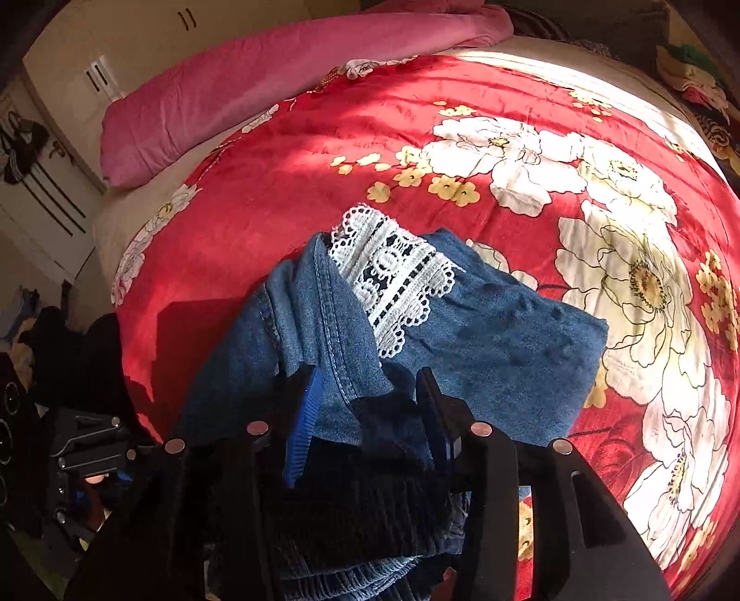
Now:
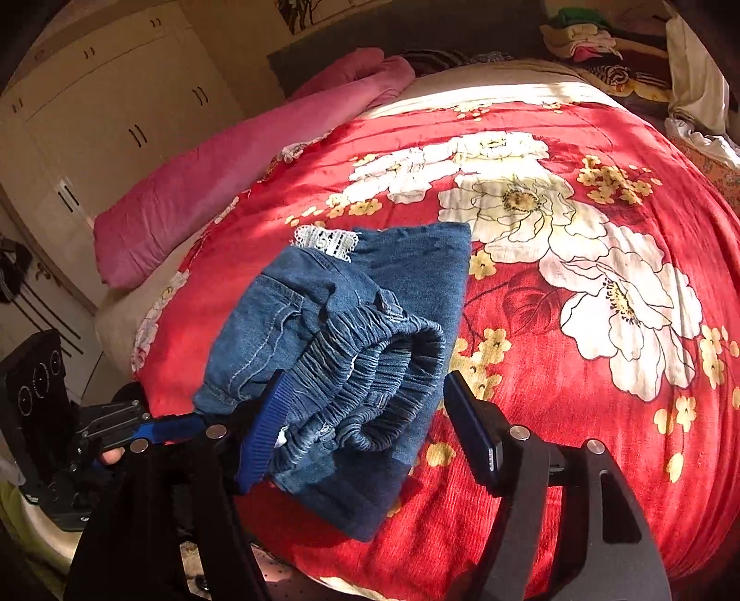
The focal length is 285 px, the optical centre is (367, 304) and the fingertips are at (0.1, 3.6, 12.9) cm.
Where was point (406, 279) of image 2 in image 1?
[507, 388]
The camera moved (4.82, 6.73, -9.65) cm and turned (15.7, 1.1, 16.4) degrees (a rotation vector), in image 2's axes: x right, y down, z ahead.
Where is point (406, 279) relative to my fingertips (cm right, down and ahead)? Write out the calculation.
In image 1: (507, 388)
Lens distortion: significant, but it mostly cancels in the depth
Without the rotation = (507, 388) rotated by (-15.7, -1.1, -16.4) degrees = (546, 431)
Disparity in y = 431 - 279 = 152 px
Pixels from centre = 431 - 304 = 127 px
Depth = (focal length * move down - pixels from centre * move ahead) / disparity = (285 * 6.73 - 127 * (-9.65)) / 152 = (1918.05 - (-1225.55)) / 152 = 3143.6 / 152 = 20.7 cm
Right of the camera = (x - centre x) * depth / focal length = (406 - 367) * 20.7 / 285 = 2.8 cm
Down from the camera = (y - centre y) * depth / focal length = (279 - 304) * 20.7 / 285 = -1.8 cm
From the fingertips = (right, down, depth) - fingertips = (2.8, -1.8, 20.7) - (0.1, 3.6, 12.9) = (2.7, -5.4, 7.8) cm
Between the fingers? no
